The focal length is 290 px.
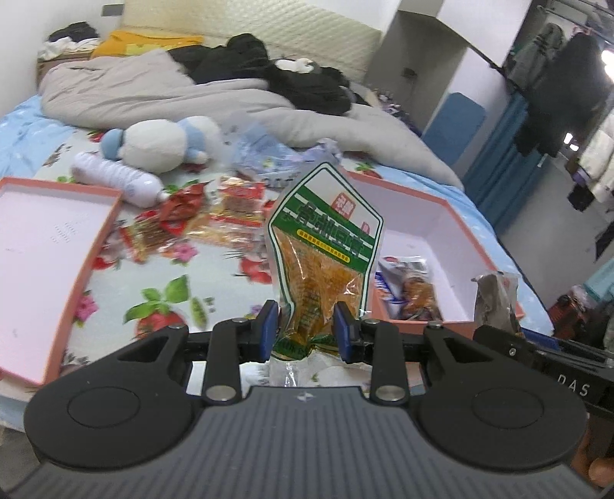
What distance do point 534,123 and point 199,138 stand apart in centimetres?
156.2

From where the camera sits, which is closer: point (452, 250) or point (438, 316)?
point (438, 316)

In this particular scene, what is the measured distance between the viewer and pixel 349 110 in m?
1.044

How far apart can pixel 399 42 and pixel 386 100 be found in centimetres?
51.9

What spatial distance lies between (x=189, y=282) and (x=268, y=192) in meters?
0.286

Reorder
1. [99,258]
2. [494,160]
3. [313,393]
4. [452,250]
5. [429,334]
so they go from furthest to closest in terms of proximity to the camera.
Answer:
[494,160], [452,250], [99,258], [429,334], [313,393]

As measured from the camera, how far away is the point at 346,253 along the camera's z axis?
203 mm

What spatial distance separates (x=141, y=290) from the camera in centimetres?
34.2

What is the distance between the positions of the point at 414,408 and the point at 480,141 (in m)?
2.702

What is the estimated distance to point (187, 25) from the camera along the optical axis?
52.88 inches

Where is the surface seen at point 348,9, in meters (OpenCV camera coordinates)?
(0.297, -1.676, 1.553)

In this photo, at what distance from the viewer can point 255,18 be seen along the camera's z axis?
1.453 meters

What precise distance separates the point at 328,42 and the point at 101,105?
1677 millimetres

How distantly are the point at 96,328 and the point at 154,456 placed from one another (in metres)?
0.340

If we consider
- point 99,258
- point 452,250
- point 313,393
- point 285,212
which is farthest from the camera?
point 452,250

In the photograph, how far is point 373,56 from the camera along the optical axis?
1.819 meters

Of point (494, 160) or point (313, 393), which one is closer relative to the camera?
point (313, 393)

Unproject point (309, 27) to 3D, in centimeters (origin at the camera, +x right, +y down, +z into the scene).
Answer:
(2.0, -146.9, 157.0)

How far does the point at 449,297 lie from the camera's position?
546 mm

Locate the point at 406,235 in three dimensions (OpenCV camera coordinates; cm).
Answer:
(23.9, -1.4, 66.3)

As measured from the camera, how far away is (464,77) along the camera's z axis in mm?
1604

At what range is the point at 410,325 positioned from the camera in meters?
0.293

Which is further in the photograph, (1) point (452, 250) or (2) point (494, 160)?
(2) point (494, 160)
